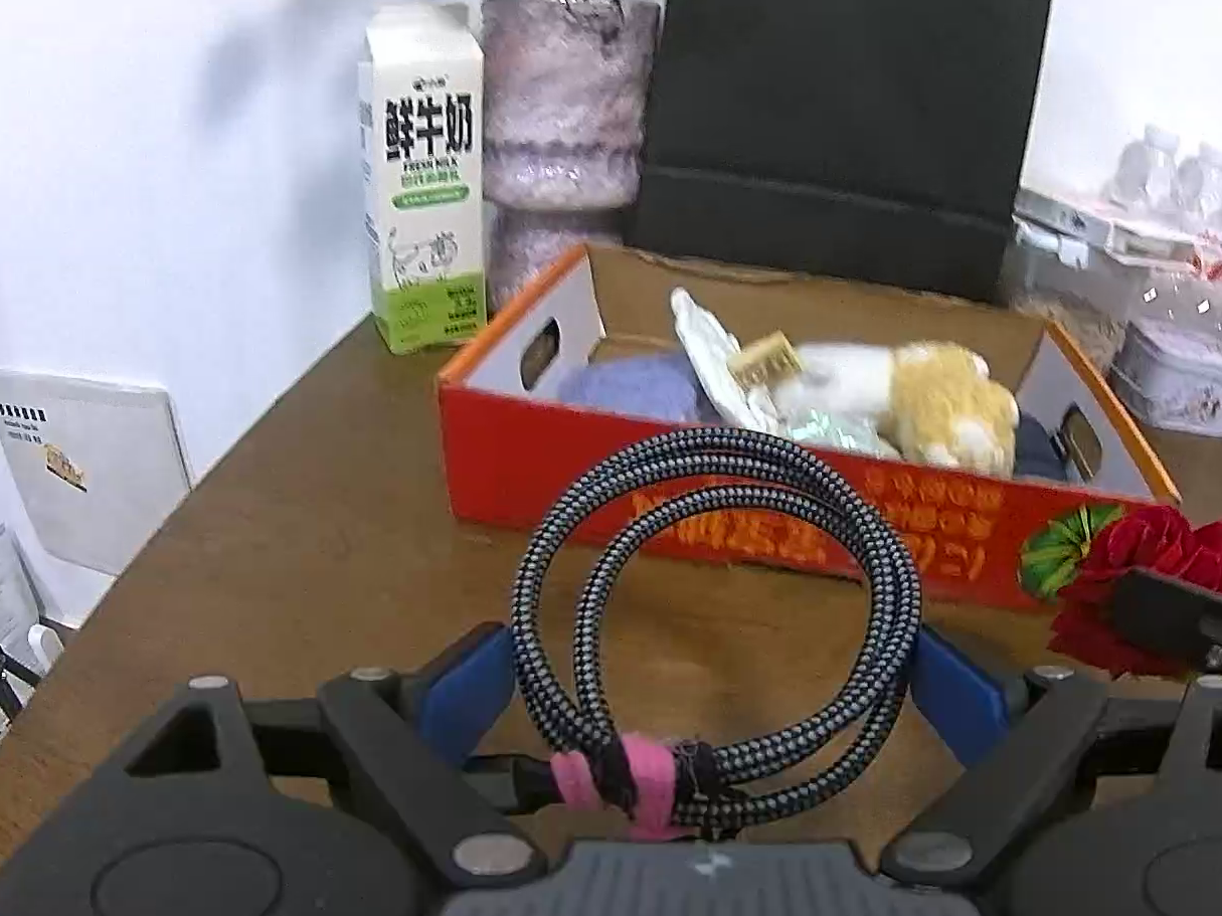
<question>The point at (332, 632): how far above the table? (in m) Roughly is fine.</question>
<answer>0.00 m</answer>
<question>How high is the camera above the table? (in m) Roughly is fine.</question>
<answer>0.21 m</answer>
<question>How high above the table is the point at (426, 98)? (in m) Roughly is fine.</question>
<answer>0.17 m</answer>
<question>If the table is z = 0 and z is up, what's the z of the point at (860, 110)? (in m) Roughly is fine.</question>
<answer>0.18 m</answer>
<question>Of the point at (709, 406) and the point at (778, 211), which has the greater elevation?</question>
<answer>the point at (778, 211)</answer>
